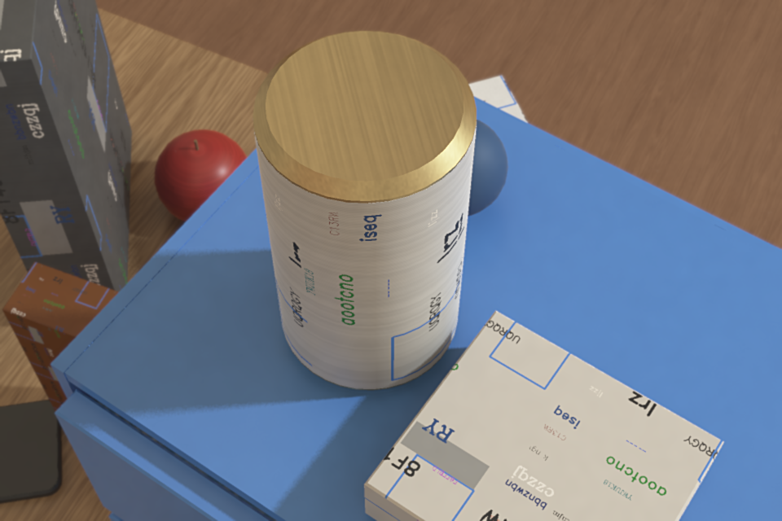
sensor-to-box near x=538, y=443 distance: 38.8 cm
distance from camera to the can near x=366, y=203: 33.0 cm
d(the box near x=538, y=443, the can near x=366, y=203): 11.1 cm
the point at x=706, y=0 observed depth: 201.0 cm
real distance the point at x=706, y=0 to the point at x=98, y=109: 140.5 cm
the point at x=274, y=222 camera distance: 36.4 cm
the point at x=164, y=264 vs the point at x=41, y=496 nearer: the point at x=164, y=264
